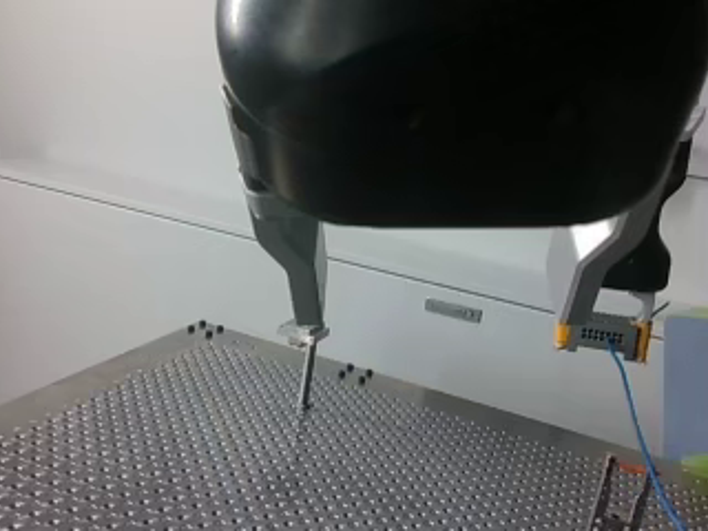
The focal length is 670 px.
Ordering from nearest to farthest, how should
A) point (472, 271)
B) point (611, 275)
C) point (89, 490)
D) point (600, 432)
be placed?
1. point (611, 275)
2. point (89, 490)
3. point (600, 432)
4. point (472, 271)

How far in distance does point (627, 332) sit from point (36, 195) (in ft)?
5.223

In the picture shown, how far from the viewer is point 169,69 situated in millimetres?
1780

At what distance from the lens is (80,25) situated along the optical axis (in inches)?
72.74

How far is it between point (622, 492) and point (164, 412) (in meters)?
0.509

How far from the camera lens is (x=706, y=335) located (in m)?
1.157

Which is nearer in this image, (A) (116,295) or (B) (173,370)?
(B) (173,370)

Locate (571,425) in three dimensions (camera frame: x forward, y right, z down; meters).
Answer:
(1.307, 0.432, 0.318)

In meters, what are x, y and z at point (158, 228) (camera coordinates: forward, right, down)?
(1.586, -0.452, -0.084)

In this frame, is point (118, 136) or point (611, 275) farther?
point (118, 136)

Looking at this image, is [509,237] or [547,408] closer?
[547,408]

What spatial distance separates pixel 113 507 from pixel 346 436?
261mm

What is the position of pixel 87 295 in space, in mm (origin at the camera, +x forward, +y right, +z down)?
(1706, -659, 75)

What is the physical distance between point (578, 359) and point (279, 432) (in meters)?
0.745

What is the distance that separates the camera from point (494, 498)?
67.0 centimetres

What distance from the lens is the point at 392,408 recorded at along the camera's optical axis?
0.837 meters

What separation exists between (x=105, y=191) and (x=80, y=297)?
27.7 centimetres

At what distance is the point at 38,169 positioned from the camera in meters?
1.802

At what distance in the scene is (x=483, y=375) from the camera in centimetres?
135.6

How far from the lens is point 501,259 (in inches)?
60.25

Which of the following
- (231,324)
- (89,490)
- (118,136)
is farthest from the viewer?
(118,136)

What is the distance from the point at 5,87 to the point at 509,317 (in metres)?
1.585

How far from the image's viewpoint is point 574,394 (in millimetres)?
1294
